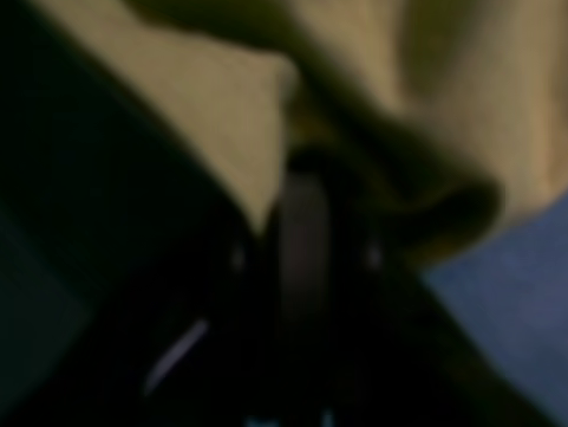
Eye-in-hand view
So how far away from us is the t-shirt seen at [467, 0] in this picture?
About 119 mm.
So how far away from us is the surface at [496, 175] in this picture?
About 118 mm.
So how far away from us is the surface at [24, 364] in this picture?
About 111 mm.
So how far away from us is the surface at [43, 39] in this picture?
About 105 mm.
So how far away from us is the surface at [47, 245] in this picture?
About 109 mm.
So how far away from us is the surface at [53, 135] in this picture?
About 107 mm.
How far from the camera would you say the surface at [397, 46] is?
About 117 mm.
